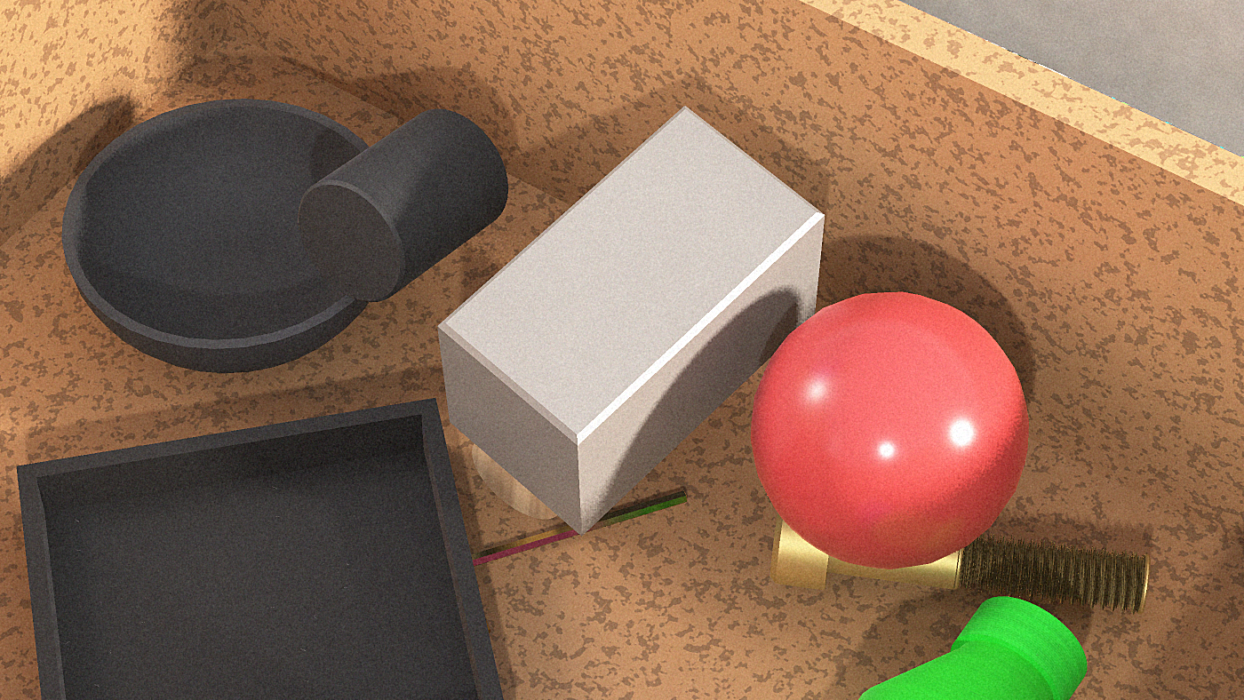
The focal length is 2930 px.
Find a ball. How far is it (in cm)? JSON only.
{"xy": [889, 430], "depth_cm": 67.2}
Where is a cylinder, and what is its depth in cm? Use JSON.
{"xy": [402, 204], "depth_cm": 73.6}
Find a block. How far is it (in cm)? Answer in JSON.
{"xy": [631, 318], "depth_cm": 69.4}
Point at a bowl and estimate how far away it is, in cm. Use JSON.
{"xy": [210, 235], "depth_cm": 81.2}
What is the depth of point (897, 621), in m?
0.737
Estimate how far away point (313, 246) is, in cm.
75.2
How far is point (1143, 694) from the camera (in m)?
0.725
